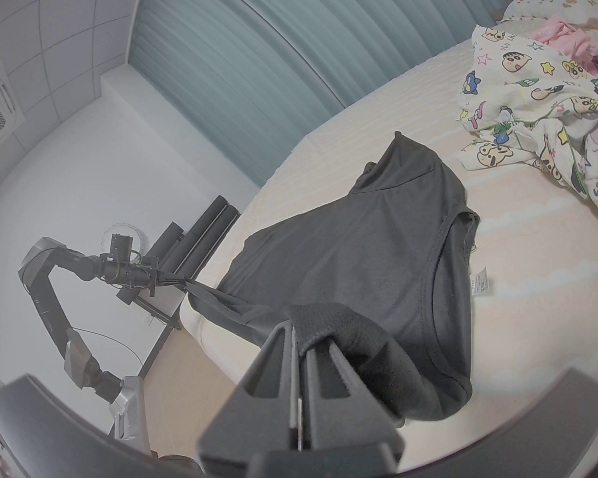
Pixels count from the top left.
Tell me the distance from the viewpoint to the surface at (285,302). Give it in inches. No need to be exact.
12

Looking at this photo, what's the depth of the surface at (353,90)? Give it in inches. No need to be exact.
49

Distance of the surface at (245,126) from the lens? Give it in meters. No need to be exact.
1.92

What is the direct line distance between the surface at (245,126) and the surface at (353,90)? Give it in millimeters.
1235

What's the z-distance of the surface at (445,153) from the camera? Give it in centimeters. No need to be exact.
27

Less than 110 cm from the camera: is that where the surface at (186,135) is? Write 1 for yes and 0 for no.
0

